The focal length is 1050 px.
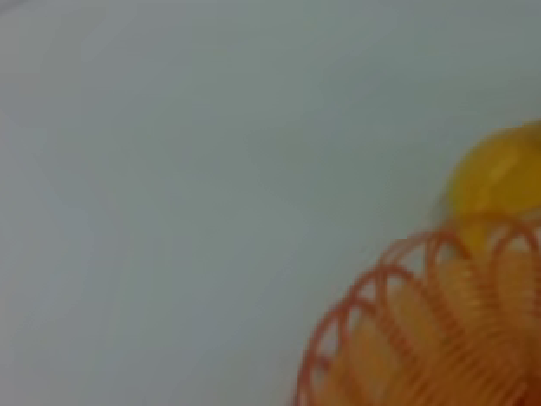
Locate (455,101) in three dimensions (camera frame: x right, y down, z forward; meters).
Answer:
(0.097, -0.054, 0.557)

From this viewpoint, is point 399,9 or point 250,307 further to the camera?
point 399,9

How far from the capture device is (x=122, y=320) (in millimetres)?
401

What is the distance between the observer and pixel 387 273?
0.348 meters

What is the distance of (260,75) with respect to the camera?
1.902 ft

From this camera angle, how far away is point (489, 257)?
0.371 m

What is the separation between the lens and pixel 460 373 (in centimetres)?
34.8

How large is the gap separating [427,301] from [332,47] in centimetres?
28.4

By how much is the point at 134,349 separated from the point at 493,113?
251 millimetres

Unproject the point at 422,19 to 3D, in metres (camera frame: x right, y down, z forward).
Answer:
(0.093, -0.112, 0.647)

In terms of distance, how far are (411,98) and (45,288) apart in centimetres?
23.5

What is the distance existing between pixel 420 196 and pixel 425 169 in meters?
0.025

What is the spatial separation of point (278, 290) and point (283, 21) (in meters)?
0.264

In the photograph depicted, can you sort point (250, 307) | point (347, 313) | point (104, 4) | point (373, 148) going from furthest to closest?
1. point (104, 4)
2. point (373, 148)
3. point (250, 307)
4. point (347, 313)

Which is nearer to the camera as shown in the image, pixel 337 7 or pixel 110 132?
pixel 110 132

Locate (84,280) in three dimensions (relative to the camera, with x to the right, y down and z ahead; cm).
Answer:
(-7.4, 3.1, 42.2)

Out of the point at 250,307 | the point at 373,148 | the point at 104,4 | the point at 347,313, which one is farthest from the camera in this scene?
the point at 104,4

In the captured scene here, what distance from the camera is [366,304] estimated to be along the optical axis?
339 millimetres

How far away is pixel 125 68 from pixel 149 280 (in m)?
0.193

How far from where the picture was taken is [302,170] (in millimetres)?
496

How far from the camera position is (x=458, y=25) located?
640 millimetres

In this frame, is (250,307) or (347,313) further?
(250,307)

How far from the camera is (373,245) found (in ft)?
1.462
